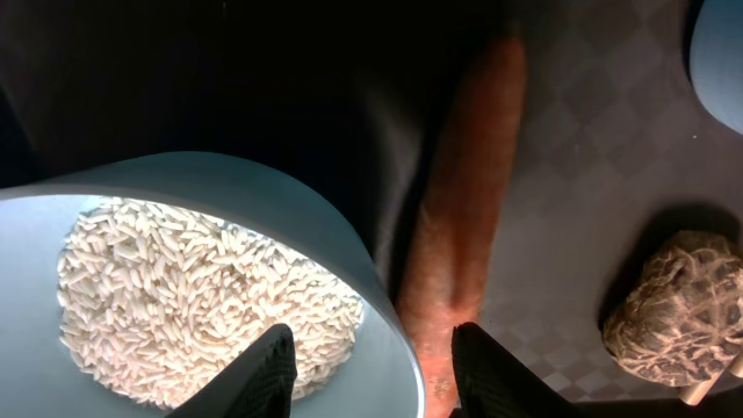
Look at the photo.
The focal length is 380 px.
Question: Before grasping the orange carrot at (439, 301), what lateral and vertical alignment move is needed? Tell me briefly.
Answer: That's 2.0 cm right and 0.0 cm up.

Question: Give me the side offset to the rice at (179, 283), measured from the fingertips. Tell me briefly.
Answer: Roughly 5.7 cm left for the rice.

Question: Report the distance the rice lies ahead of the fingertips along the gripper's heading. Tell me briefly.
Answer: About 2.0 cm, forward only.

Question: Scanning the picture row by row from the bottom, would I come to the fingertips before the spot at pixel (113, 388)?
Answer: No.

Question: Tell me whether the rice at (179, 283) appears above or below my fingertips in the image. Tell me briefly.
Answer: In the image, the rice at (179, 283) is above the fingertips.

